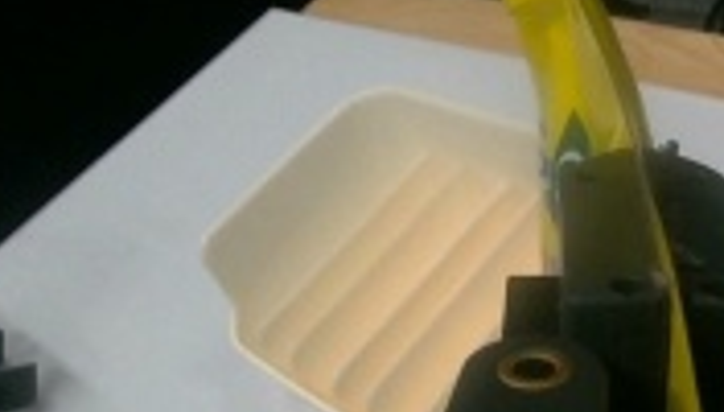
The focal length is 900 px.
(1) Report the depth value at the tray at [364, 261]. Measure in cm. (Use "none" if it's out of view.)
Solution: 43.0
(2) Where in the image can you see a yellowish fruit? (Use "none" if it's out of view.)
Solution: none
